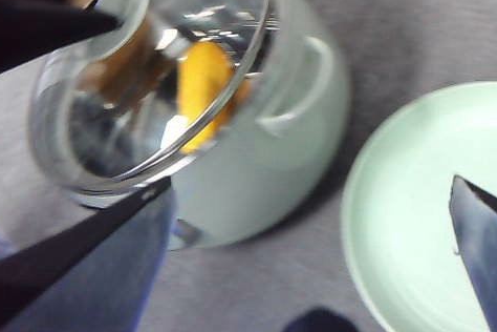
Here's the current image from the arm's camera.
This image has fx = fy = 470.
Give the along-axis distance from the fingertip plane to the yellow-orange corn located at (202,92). 26.6 cm
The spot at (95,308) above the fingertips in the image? no
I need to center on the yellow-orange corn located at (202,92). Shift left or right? left
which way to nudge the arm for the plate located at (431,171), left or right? right
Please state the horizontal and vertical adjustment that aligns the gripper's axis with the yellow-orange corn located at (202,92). 9.5 cm to the left, 7.2 cm down
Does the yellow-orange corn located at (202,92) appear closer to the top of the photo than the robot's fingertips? yes
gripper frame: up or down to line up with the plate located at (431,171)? down
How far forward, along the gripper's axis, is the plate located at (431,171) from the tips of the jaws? 20.5 cm
